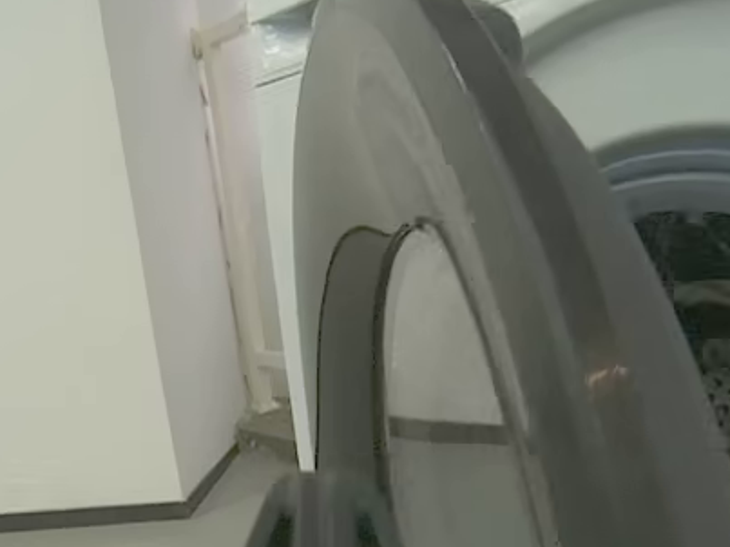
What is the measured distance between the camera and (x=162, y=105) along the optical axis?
1730 millimetres

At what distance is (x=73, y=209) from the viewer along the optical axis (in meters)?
1.65

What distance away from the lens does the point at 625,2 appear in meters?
0.35

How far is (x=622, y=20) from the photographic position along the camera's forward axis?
35.6 cm

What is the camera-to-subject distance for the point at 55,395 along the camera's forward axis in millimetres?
1628
